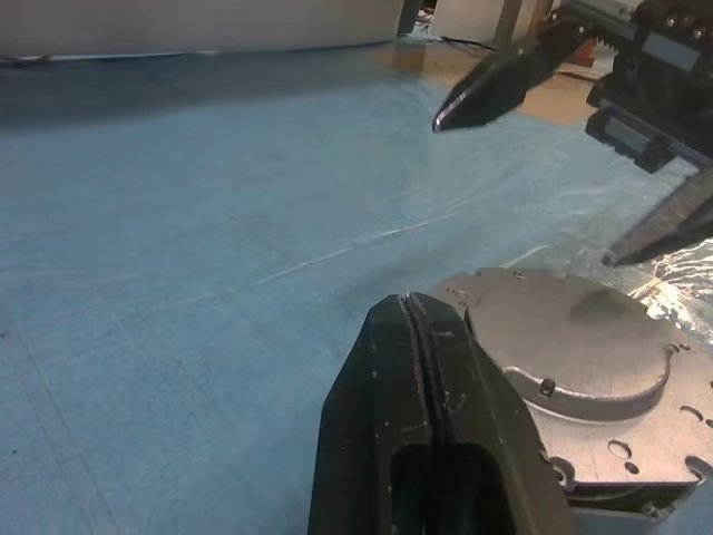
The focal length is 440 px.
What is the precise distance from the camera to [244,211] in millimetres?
262

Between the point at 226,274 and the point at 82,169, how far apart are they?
0.153 meters

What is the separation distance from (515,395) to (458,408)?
12 mm

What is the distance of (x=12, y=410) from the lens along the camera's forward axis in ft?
0.468

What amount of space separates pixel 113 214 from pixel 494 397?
24.3 centimetres

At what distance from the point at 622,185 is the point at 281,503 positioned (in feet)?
1.273

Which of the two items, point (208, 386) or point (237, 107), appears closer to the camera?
point (208, 386)

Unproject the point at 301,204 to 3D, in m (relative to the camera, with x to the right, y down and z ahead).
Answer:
(-0.037, -0.043, 0.277)

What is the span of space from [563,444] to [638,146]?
0.133m

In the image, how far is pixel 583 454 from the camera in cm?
10.3

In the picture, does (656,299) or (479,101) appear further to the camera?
(656,299)

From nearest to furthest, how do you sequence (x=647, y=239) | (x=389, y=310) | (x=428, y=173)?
(x=389, y=310) → (x=647, y=239) → (x=428, y=173)

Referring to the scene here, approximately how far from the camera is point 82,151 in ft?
1.003

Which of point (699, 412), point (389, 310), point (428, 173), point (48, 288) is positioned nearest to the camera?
point (389, 310)

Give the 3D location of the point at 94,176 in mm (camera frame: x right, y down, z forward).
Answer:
(-171, -62, 276)

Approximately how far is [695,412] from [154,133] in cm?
37.3

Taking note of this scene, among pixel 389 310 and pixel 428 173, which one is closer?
pixel 389 310

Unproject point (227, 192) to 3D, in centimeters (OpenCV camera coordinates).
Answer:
(-8.4, -5.1, 27.8)

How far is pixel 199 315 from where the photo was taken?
7.39 inches

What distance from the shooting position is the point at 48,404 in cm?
14.5

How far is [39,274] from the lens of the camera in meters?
0.196

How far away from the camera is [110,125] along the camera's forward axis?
350 millimetres

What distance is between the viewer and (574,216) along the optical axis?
1.044 ft
